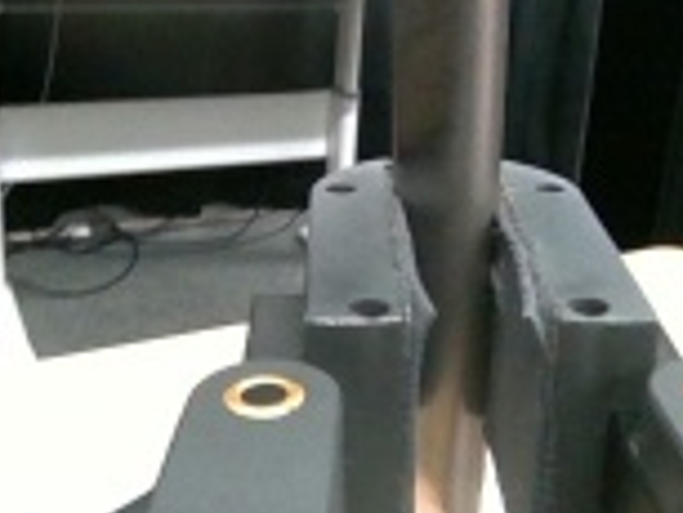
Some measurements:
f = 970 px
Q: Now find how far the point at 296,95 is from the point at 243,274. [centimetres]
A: About 39.0 centimetres, straight-line.
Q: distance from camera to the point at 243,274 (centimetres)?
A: Maybe 203.7 centimetres.
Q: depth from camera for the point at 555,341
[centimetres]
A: It's about 7.8 centimetres away.
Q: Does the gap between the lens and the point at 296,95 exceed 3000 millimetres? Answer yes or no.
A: no
